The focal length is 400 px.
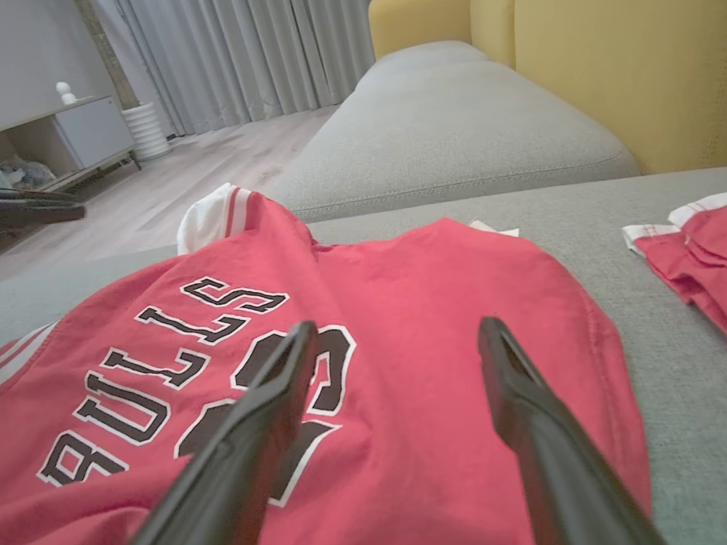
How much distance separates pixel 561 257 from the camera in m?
0.244

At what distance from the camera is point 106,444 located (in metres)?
0.197

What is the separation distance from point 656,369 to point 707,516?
0.063 m

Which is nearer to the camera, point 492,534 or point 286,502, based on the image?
point 492,534

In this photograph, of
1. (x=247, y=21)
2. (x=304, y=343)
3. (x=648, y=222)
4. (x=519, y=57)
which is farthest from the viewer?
(x=247, y=21)

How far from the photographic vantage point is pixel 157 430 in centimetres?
19.6

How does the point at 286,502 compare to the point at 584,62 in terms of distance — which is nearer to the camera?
the point at 286,502

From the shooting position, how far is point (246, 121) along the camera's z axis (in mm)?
3668

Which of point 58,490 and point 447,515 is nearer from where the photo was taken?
point 447,515

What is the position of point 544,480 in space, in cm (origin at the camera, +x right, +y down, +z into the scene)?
(3.1, 3.6, 6.3)

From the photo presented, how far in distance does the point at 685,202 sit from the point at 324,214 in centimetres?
41.8

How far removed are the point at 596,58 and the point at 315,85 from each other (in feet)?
10.352

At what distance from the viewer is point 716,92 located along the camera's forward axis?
0.413 metres

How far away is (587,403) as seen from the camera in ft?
0.455

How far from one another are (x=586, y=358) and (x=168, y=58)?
412.4 cm

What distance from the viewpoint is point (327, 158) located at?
663 millimetres

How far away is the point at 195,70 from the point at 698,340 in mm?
4041

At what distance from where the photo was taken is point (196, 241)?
0.324 meters

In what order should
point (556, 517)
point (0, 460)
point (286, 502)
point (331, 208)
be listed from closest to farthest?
point (556, 517), point (286, 502), point (0, 460), point (331, 208)

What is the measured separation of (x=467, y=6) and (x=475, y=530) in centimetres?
276.3

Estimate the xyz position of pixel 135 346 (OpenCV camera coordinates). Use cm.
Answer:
(-13.1, 4.3, 23.3)

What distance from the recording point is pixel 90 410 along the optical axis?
8.46 inches

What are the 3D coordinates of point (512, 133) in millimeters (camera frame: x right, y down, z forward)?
(218, -203, 577)
